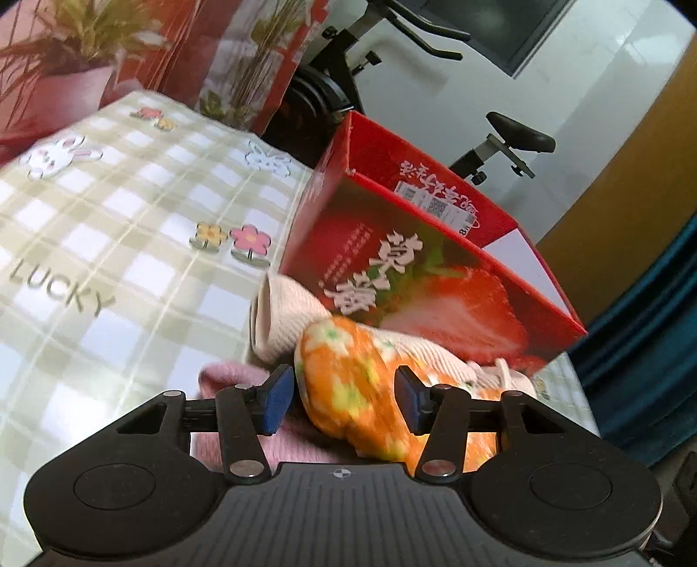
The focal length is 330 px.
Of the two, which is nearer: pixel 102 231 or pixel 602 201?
pixel 102 231

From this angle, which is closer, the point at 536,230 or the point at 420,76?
the point at 536,230

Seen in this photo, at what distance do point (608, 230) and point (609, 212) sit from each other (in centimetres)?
4.9

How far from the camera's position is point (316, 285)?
9.84 inches

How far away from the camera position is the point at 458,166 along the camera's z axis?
0.960 metres

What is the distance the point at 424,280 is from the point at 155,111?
45.3cm

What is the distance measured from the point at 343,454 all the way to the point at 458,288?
0.491 feet

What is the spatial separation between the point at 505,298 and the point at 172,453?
259 mm

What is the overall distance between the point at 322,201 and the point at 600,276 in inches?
33.95

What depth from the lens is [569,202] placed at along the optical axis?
76.4 centimetres

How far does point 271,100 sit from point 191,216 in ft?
2.469

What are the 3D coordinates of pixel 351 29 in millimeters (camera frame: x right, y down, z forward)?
(26, -857, 793)

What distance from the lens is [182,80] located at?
1.573ft

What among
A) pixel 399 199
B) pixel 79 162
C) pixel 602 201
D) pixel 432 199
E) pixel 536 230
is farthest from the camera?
pixel 536 230

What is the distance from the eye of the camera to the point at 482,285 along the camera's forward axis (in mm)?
241

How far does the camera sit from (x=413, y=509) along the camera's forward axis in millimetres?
48

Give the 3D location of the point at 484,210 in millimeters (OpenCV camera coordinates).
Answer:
(204, -123, 431)

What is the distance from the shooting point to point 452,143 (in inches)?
46.01

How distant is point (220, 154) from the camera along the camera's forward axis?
0.377m

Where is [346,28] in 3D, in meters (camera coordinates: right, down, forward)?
(0.010, -0.919, 0.843)

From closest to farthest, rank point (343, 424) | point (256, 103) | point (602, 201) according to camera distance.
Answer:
1. point (343, 424)
2. point (602, 201)
3. point (256, 103)

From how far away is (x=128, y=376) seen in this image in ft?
0.530
